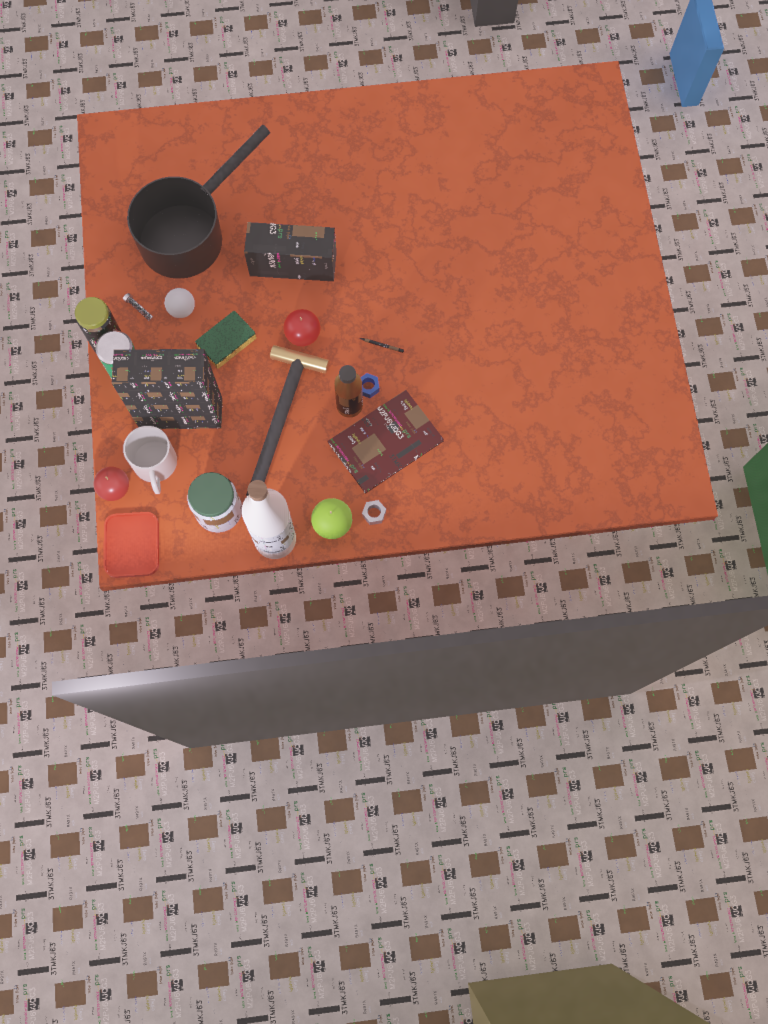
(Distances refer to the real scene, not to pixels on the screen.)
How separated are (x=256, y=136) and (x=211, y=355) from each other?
43.3cm

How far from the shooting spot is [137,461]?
196.3 centimetres

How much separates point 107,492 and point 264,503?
0.385m

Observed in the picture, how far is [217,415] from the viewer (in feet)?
6.349

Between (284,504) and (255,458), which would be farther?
(255,458)

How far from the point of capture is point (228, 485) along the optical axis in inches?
72.55

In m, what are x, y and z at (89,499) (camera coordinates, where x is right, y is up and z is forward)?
(-0.814, 0.035, 2.916)

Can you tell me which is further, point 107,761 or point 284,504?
point 107,761

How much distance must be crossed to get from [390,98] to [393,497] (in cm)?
86.8

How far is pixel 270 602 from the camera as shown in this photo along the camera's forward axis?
2.837 metres

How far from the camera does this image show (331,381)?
2014mm

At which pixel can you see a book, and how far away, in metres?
(385, 441), 1.970 metres

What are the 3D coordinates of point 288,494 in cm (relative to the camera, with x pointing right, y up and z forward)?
(-17.7, 3.2, 195.1)

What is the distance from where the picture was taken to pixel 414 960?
258.9 centimetres

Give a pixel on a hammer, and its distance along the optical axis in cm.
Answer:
[285, 402], 197.5 cm

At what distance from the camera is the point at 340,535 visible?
1888 millimetres

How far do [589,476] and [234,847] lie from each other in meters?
1.377

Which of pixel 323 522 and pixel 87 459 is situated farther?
pixel 87 459

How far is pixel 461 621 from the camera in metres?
2.826
